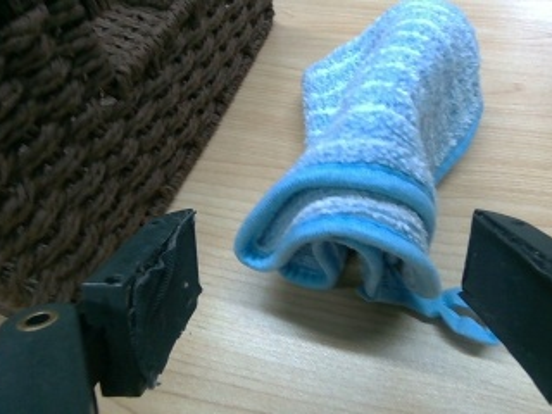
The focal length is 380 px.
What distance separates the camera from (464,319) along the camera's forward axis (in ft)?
0.49

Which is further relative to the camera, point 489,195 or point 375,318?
point 489,195

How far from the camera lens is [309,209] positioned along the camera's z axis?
12.4cm

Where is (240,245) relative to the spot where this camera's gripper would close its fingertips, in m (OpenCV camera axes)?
(-0.029, 0.008, 0.033)

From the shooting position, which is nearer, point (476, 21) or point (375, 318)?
point (375, 318)

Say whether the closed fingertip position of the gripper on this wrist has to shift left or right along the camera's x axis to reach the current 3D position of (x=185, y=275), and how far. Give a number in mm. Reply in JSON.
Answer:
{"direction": "left", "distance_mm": 36}

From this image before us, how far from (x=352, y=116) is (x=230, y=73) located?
12.9 centimetres

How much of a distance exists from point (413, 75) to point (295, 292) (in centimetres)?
10.5

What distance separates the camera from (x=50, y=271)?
0.497ft

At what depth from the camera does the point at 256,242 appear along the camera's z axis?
0.478 ft

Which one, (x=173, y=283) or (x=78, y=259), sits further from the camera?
(x=78, y=259)

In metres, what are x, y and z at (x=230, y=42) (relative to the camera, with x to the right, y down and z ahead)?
(-0.028, -0.103, 0.236)

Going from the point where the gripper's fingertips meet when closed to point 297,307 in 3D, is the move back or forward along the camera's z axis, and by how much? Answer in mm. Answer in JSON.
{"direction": "forward", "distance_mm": 55}

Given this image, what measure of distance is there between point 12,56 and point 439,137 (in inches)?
6.43

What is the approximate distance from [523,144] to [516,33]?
0.11 metres

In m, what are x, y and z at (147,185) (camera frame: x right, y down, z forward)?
(-0.062, -0.011, 0.186)

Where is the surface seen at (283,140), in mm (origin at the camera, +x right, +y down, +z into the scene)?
(5, -40, 224)

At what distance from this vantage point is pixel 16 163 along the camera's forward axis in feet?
0.42

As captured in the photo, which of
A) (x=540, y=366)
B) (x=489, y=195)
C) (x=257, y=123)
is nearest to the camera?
(x=540, y=366)

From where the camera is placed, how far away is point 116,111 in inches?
6.26

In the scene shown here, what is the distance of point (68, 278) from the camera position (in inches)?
6.27

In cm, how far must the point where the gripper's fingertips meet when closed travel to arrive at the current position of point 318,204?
1.3

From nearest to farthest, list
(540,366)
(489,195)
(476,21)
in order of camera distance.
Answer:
(540,366)
(489,195)
(476,21)

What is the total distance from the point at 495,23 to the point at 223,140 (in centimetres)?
21.9

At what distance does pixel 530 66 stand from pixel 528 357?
9.30 inches

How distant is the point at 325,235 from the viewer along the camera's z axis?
118 millimetres

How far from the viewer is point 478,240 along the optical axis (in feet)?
0.28
